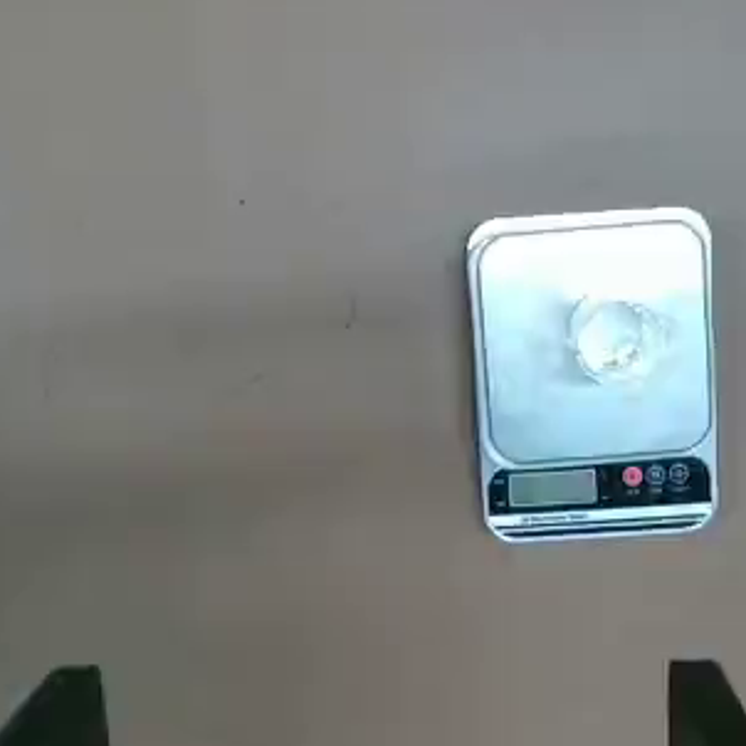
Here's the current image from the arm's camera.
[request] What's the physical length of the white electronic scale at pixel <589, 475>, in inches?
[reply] ~7.9 inches
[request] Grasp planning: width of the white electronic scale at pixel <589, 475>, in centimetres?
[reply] ~14.1 centimetres
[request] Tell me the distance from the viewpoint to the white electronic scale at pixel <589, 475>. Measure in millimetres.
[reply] ~590 millimetres
